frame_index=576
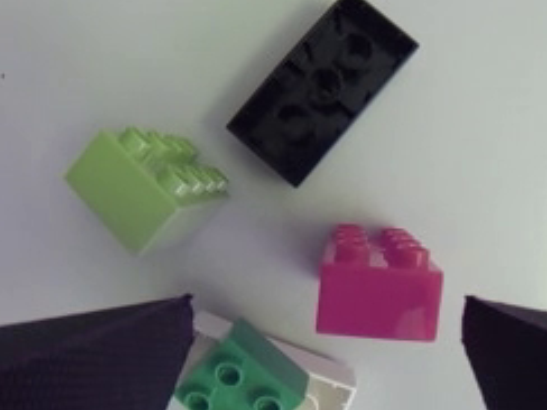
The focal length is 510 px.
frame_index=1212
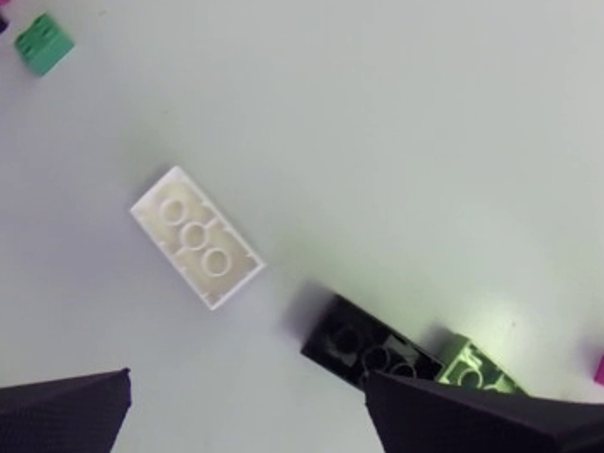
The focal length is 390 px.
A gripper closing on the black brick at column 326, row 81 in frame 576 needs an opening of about 3.2 centimetres.
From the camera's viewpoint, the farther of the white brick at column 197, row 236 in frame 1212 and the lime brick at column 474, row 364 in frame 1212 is the white brick.
